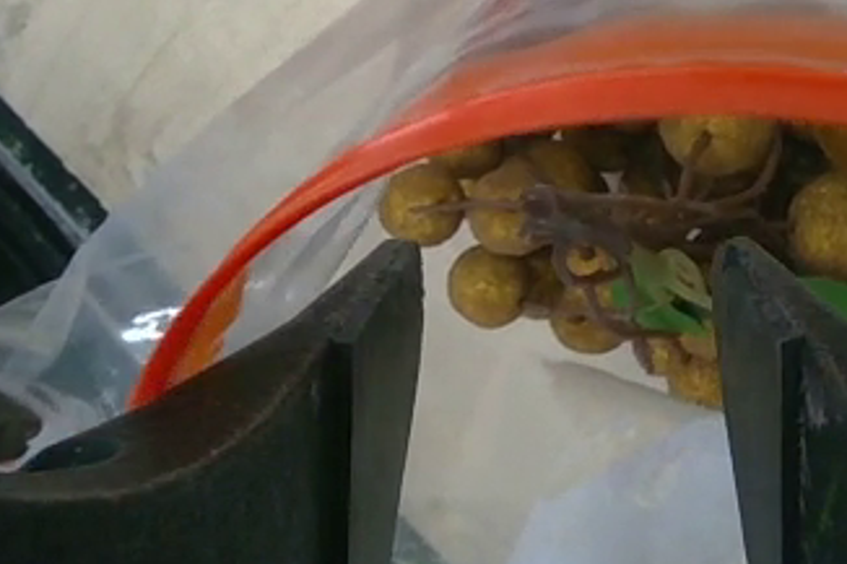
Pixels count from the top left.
Query: Splitting the photo down the middle, which half would be safe to throw away if the brown ball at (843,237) is needed, left or right?
Result: Left.
Query: If a crop mistakenly cut the brown ball out of the photo, which half was removed, left or right?
Result: Right.
